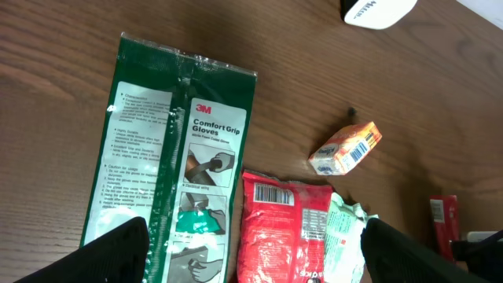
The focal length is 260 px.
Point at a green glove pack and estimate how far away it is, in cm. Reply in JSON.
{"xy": [178, 107], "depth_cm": 25.4}
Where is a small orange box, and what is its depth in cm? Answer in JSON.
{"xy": [344, 149], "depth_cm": 27.6}
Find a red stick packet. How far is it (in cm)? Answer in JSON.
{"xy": [284, 225], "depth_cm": 26.3}
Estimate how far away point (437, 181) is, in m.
0.406
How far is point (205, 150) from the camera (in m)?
0.258
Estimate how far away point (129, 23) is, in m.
0.255
